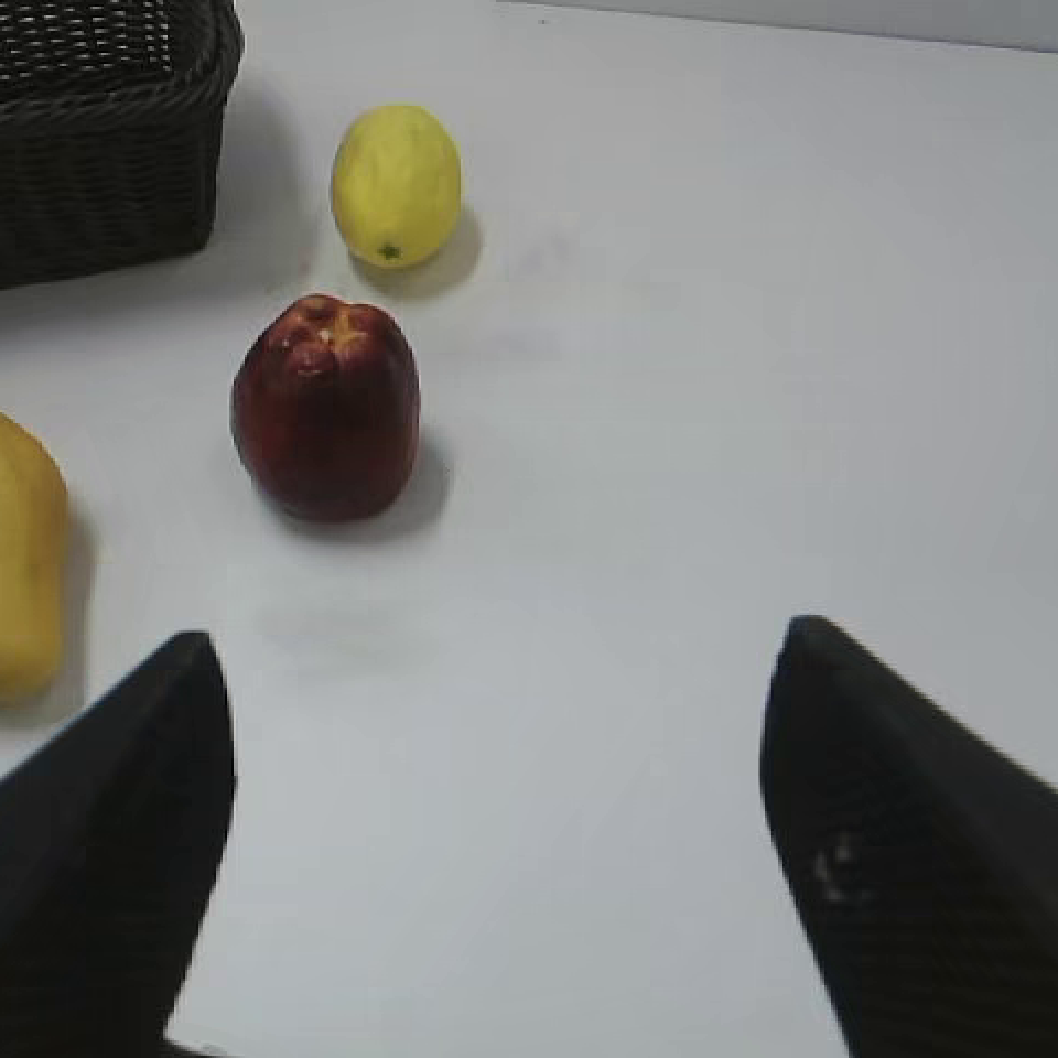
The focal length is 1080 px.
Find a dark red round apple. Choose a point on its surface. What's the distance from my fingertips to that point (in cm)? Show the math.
Where the fingertips would meet: pixel (503, 715), depth ≈ 12.1 cm
Dark red round apple: pixel (325, 402), depth ≈ 36.5 cm
Ahead = object depth - fingertip depth = 36.5 - 12.1 = 24.4 cm
Right of the fingertips ≈ -6.3 cm
Down from the fingertips ≈ -5.5 cm
Distance = √(ahead² + right² + down²) = √(24.4² + (-6.3)² + (-5.5)²) = 25.8 cm
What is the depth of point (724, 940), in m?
0.319
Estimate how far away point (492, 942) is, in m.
0.318
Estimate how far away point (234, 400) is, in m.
0.388
